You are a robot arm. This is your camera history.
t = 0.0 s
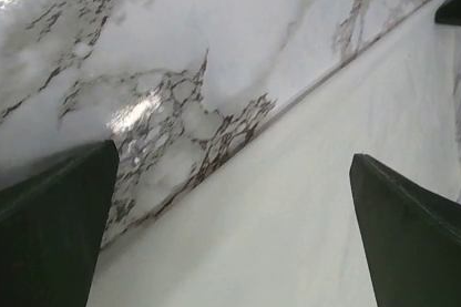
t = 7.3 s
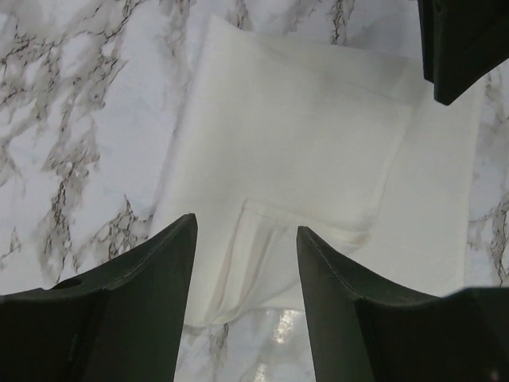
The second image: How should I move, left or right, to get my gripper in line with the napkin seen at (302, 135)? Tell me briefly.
Right, as far as I can tell.

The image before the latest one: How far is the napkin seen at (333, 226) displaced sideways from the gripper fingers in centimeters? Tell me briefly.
Just about 6.5cm right.

